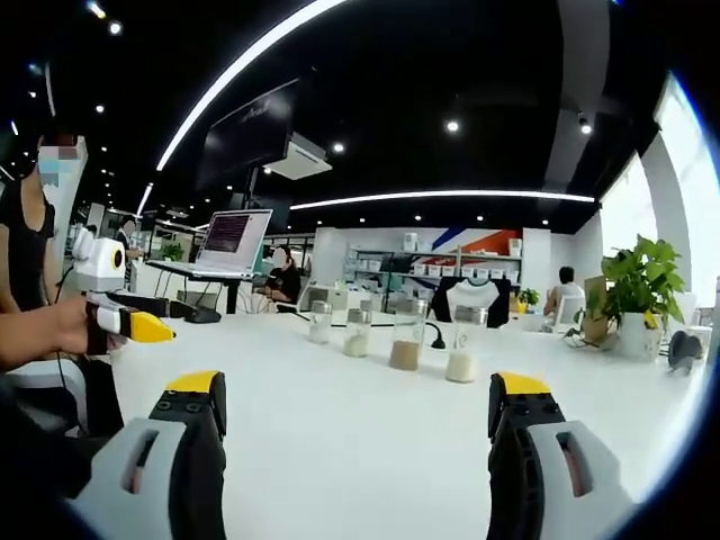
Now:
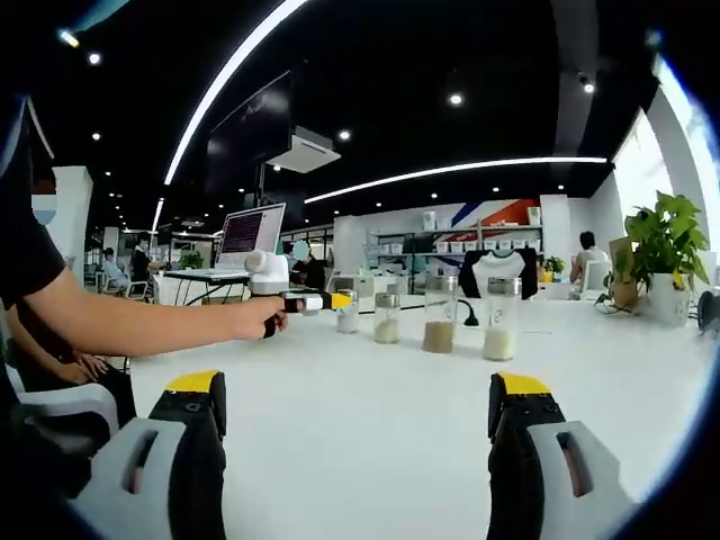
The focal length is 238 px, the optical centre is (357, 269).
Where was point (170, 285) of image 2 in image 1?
[150, 274]
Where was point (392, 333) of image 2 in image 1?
[361, 348]
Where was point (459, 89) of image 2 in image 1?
[457, 116]
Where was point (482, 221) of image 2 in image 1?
[462, 247]
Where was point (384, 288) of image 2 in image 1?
[357, 303]
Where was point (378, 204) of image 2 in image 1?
[362, 219]
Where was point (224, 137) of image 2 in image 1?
[223, 134]
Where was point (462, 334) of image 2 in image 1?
[428, 355]
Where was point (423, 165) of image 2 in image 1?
[411, 187]
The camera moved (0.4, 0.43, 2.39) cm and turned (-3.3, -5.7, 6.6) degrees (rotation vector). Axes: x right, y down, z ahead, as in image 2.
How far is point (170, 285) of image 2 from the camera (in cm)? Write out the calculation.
Same point in image 1: (150, 274)
Lens distortion: too large to triangulate
Estimated depth ≈ 147.2 cm
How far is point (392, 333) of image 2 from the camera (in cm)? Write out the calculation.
Same point in image 1: (361, 348)
Lens distortion: small
Corrected for the turn = (361, 348) rotated by (3.3, 5.7, -6.6) degrees = (393, 331)
Disparity in y = 331 - 333 = -2 px, too small to triangulate
Estimated depth ≈ 40.3 cm
